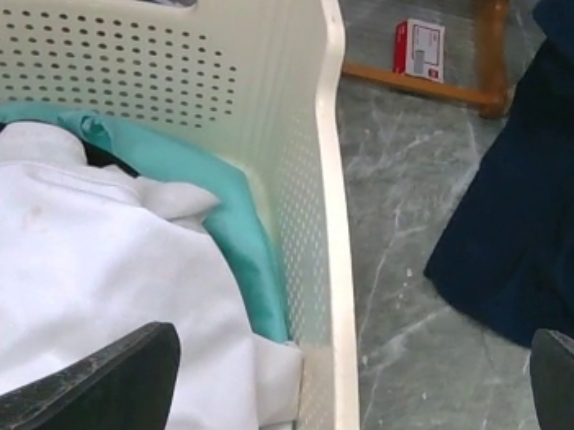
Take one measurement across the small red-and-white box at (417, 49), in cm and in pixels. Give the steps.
Real size ≈ 4.5 cm
Edges: (395, 49), (443, 51)
Size in the image = sqrt((443 - 395)^2 + (51 - 49)^2) = 48 px
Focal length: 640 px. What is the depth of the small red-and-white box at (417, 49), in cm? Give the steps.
Depth = focal length * real size / size in the image = 640 * 4.5 / 48 = 60.0 cm
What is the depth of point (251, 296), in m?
0.410
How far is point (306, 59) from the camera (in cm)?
36.2
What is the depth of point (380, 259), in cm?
49.9
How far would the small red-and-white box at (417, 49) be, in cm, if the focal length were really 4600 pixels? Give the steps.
Depth = focal length * real size / size in the image = 4600 * 4.5 / 48 = 431.2 cm
